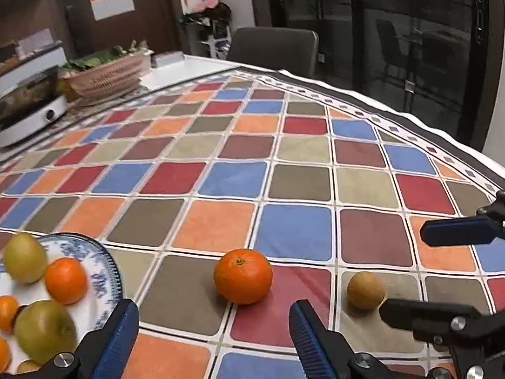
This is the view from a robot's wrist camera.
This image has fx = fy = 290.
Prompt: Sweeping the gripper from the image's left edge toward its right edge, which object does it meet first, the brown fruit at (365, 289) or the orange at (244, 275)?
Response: the orange

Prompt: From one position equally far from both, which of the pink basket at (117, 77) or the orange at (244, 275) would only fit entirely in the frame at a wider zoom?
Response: the pink basket

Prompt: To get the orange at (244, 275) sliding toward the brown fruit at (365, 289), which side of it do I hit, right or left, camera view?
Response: left

